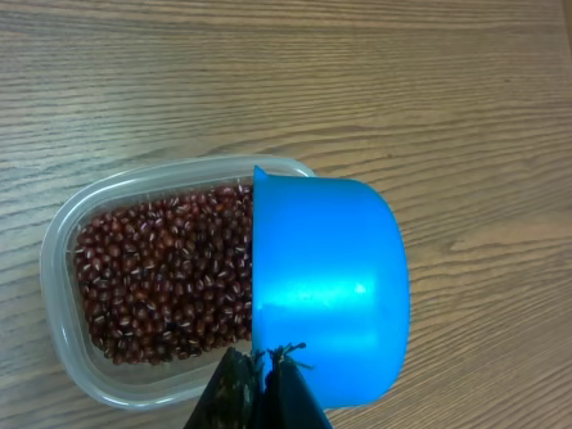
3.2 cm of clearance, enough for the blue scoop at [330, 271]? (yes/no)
no
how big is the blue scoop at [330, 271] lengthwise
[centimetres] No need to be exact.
about 7 cm
